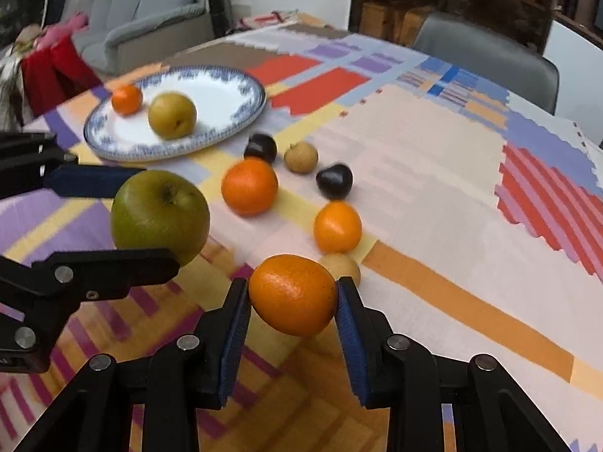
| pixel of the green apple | x=160, y=216 |
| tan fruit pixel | x=301, y=157 |
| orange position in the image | x=294, y=295 |
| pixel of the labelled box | labelled box not found |
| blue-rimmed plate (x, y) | x=239, y=112 |
